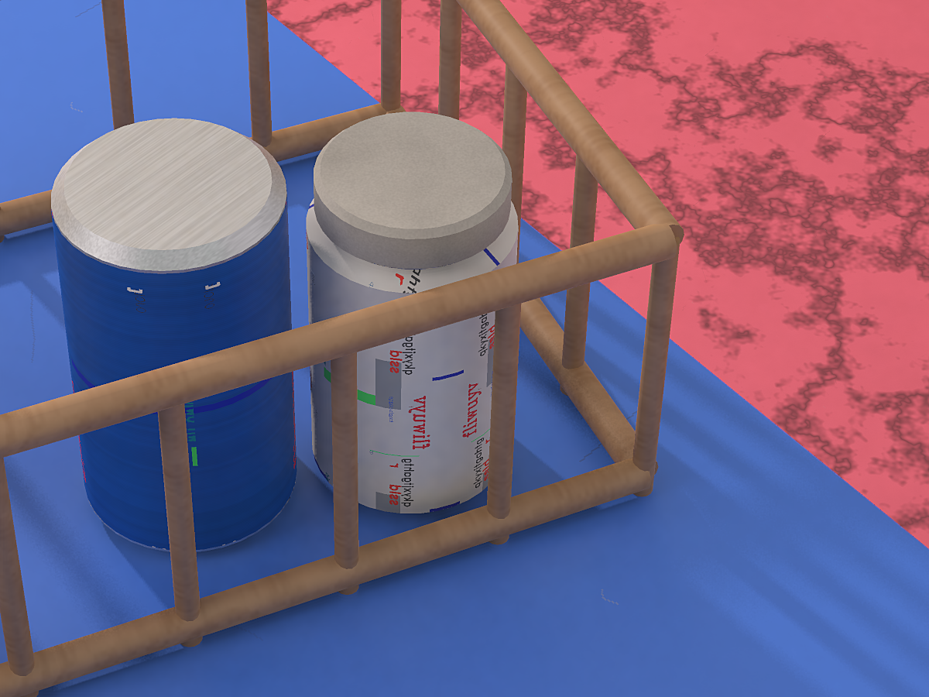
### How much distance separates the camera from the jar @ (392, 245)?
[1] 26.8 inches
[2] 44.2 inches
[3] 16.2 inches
[1]

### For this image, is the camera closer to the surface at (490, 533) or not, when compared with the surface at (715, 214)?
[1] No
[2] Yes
[2]

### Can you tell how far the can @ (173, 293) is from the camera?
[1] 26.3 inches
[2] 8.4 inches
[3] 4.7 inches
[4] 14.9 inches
[1]

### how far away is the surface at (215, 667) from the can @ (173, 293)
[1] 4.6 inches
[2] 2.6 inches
[1]

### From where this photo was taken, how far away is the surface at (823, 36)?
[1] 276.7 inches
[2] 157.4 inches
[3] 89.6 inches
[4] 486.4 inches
[3]

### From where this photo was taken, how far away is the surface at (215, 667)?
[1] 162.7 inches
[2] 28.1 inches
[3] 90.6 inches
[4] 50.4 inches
[2]

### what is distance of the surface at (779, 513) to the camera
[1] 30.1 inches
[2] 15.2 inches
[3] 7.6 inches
[1]

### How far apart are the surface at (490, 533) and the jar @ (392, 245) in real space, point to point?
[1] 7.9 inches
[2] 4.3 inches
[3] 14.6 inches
[2]

